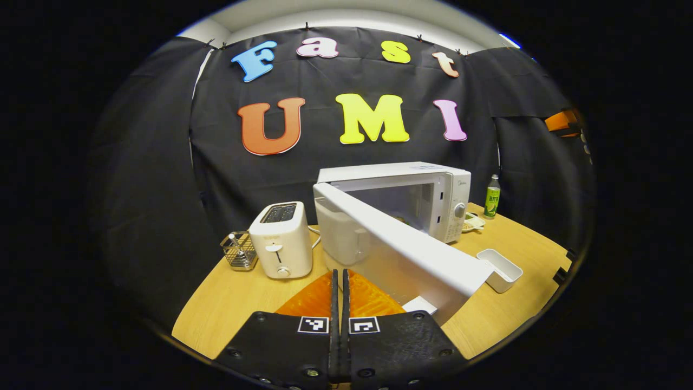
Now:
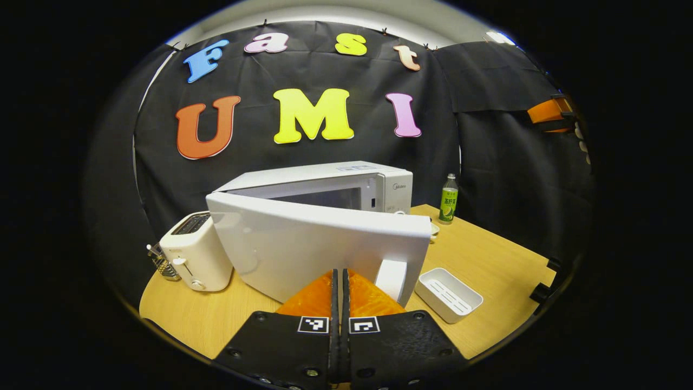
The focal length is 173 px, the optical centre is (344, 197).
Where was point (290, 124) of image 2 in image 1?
[354, 126]
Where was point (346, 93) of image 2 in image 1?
[400, 99]
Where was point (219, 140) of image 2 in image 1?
[288, 138]
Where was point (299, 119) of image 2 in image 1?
[361, 122]
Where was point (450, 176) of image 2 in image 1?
[494, 177]
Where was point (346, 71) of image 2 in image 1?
[396, 78]
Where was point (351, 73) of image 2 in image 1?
[400, 80]
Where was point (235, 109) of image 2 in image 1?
[301, 110]
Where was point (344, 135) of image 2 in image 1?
[401, 138]
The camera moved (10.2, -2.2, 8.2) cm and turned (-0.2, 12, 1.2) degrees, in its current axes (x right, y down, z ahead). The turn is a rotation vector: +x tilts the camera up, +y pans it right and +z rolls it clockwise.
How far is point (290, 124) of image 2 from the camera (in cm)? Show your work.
Match in image 1: (354, 126)
Lens distortion: too large to triangulate
Depth by eye: about 59.4 cm
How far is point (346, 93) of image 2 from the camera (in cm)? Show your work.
Match in image 1: (400, 99)
Lens distortion: too large to triangulate
Depth by eye: about 64.0 cm
